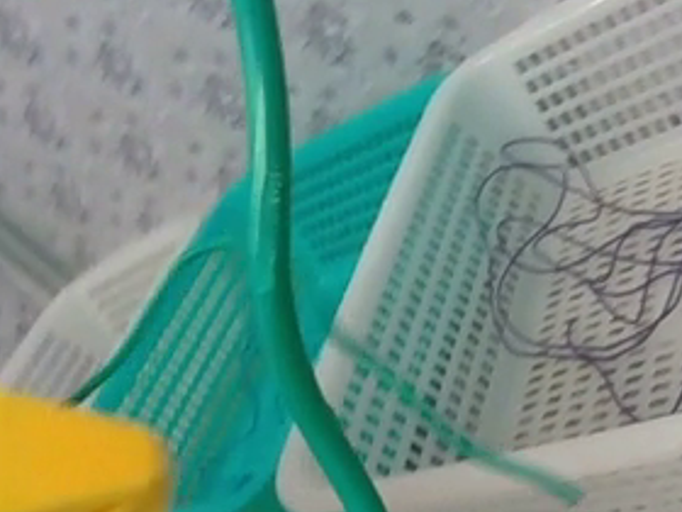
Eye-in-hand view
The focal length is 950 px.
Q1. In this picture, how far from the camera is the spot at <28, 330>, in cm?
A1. 95.1

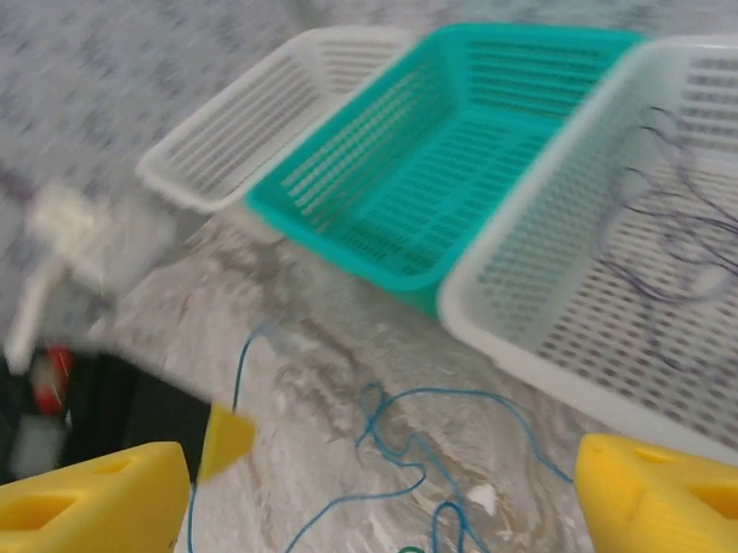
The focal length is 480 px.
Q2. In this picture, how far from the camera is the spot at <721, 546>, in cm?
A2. 5.6

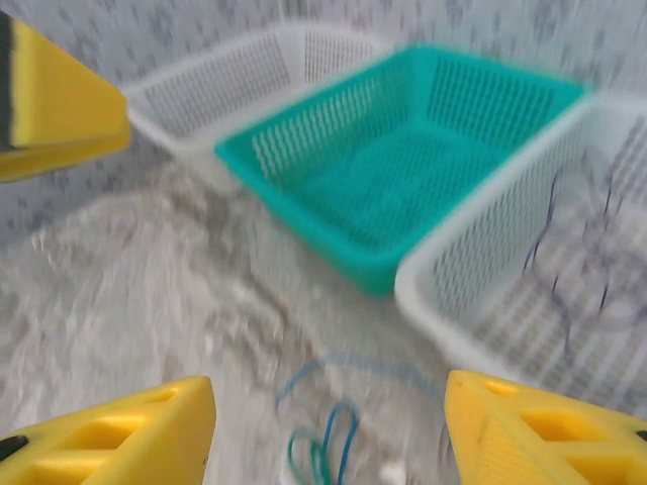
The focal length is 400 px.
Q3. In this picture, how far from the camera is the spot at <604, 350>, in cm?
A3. 32.0

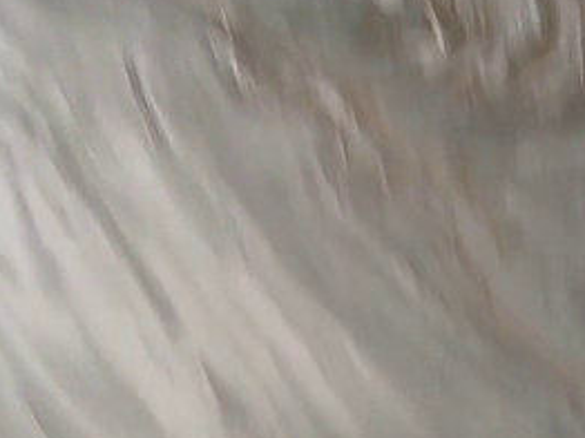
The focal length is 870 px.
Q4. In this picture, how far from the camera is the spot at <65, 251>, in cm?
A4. 15.2

